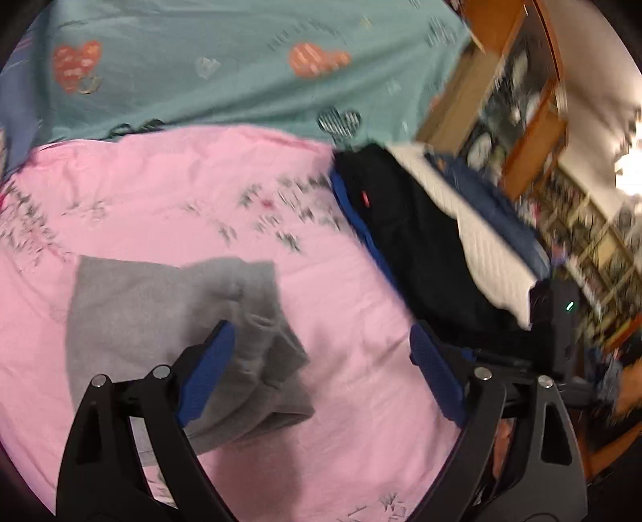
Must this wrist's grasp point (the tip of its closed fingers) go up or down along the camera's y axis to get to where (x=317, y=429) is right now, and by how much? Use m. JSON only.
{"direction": "down", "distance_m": 0.173}

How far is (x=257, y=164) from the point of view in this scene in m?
0.490

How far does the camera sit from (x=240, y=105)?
1.644 feet

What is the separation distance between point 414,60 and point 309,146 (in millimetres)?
477

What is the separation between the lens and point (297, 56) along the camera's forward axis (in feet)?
1.499

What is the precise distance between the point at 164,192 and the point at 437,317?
513 mm

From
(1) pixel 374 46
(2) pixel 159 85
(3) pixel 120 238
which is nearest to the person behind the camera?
(3) pixel 120 238

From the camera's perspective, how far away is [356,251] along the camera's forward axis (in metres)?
0.464

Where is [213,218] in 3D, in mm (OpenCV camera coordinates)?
(-174, -61, 370)

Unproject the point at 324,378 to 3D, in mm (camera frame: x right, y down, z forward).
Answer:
(4, 161, 300)

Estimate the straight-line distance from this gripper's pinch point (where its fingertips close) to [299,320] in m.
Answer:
0.226

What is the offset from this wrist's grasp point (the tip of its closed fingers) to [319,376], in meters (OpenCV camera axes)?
(-0.002, 0.124, 0.170)

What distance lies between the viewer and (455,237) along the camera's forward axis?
473mm

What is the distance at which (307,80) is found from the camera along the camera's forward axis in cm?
52.3

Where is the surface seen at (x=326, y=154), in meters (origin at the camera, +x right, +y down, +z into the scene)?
(0.015, -0.274, 0.630)

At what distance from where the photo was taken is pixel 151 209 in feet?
1.062

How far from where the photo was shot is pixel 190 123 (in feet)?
1.526

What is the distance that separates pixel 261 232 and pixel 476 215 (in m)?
0.516

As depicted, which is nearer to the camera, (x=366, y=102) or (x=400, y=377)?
(x=400, y=377)

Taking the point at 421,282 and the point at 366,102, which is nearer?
the point at 421,282

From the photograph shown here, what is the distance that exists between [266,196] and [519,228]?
2.201 feet

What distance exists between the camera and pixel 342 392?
292 mm

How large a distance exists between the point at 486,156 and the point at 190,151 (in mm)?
1498

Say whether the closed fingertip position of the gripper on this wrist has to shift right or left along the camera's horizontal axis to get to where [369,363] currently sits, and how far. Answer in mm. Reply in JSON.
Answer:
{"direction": "right", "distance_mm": 71}

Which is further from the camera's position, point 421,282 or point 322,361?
point 421,282

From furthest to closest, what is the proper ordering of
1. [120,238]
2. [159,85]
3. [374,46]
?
1. [374,46]
2. [159,85]
3. [120,238]

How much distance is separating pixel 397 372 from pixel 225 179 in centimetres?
44.9
